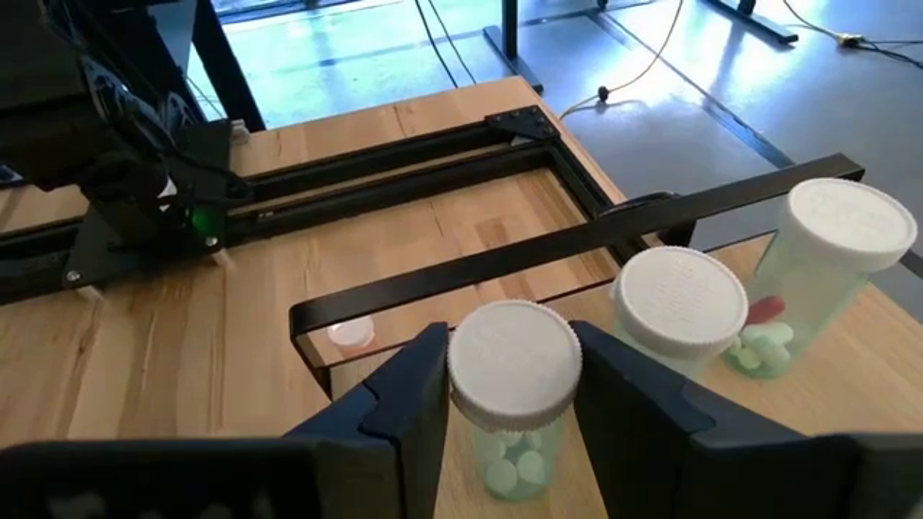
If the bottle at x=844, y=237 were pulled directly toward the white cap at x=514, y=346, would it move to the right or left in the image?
Left.

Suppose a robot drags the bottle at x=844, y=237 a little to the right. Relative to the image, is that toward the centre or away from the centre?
Away from the centre.

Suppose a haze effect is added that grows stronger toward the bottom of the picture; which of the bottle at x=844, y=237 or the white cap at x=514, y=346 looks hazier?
The white cap.

